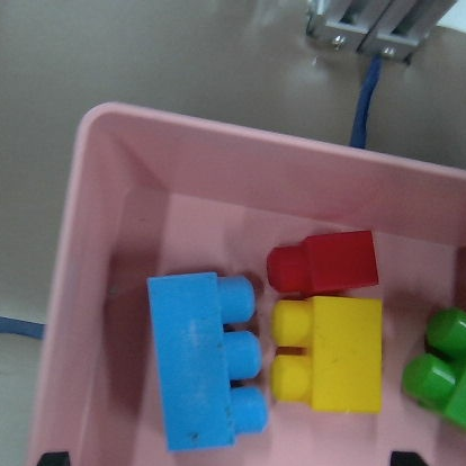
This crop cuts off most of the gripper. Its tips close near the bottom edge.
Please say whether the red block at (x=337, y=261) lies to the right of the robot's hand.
Yes.
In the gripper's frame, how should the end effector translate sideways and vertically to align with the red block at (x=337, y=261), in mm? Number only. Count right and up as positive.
(68, 48)
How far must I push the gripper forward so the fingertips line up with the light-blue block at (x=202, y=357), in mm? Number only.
124
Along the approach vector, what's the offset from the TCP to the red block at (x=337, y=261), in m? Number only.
0.143
